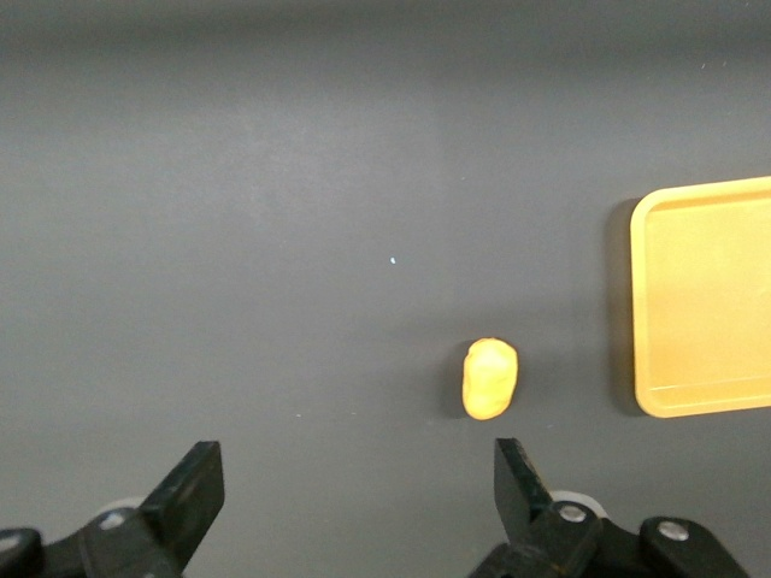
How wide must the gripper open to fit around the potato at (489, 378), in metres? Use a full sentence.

For the potato at (489, 378), the width is 0.061 m.

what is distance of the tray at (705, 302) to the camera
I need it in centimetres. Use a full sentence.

The tray at (705, 302) is at a depth of 54.6 cm.

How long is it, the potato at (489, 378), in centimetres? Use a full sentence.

At full length, the potato at (489, 378) measures close to 9.2 cm.

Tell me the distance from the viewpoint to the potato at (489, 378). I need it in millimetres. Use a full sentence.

The depth of the potato at (489, 378) is 510 mm.

